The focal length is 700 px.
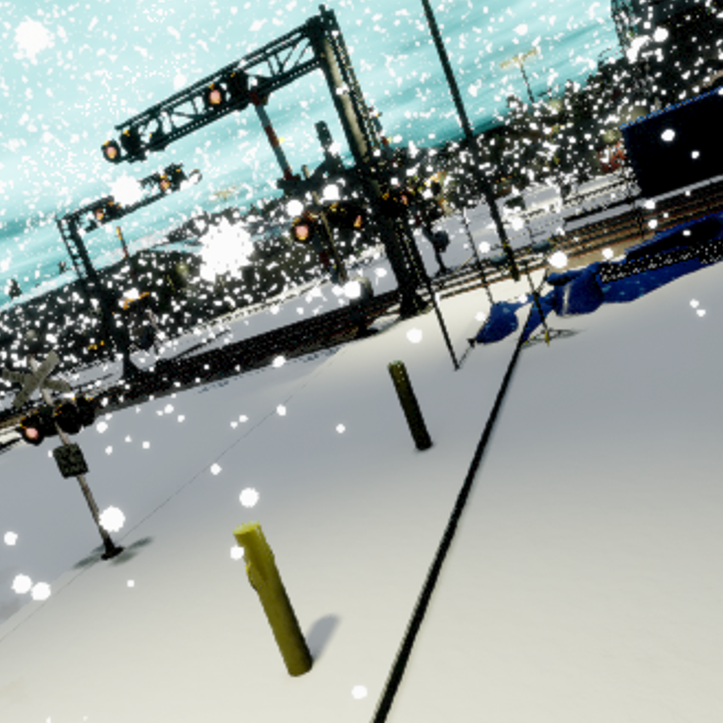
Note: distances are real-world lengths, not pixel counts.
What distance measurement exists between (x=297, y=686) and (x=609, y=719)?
2.06 m

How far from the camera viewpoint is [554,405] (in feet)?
31.6

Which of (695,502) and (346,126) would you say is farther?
(346,126)

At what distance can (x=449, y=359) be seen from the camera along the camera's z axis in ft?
45.0

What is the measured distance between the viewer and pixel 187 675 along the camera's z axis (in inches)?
221

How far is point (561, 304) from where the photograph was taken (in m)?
14.6

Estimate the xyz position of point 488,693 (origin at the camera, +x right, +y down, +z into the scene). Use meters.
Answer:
(0.78, 2.10, 4.63)

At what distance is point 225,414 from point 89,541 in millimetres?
6903

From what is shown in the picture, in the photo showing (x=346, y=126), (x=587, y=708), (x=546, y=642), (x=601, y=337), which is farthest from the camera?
(x=346, y=126)

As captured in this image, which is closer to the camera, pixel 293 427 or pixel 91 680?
pixel 91 680

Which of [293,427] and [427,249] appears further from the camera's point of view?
[427,249]

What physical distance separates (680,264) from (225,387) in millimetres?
13019

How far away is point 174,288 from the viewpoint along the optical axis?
207 feet

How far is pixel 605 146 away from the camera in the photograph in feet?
211

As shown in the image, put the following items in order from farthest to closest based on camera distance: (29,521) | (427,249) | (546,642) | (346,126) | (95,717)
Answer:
(427,249) → (346,126) → (29,521) → (95,717) → (546,642)

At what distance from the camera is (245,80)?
1982 centimetres

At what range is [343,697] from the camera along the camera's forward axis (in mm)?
4780

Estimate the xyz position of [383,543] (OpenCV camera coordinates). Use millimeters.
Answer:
(172, 1749, 6859)

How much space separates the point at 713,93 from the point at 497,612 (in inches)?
631

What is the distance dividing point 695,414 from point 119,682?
6298 millimetres

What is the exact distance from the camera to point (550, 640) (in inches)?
196

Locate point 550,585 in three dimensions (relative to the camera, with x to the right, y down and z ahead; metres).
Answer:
(1.40, 1.70, 5.60)

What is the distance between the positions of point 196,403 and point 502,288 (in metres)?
9.49
